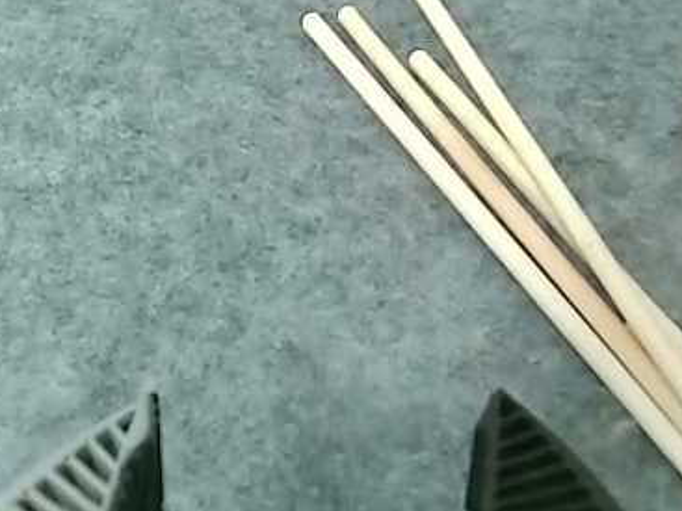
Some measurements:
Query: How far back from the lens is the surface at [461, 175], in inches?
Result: 8.7 inches.
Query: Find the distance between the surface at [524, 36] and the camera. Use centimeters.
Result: 24.6 centimeters.
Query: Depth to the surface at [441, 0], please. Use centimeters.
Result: 25.0 centimeters.
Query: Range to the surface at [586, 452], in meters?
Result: 0.192 meters.
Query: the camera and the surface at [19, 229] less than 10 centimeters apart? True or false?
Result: False.
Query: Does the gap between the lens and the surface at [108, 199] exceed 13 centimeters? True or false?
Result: True.
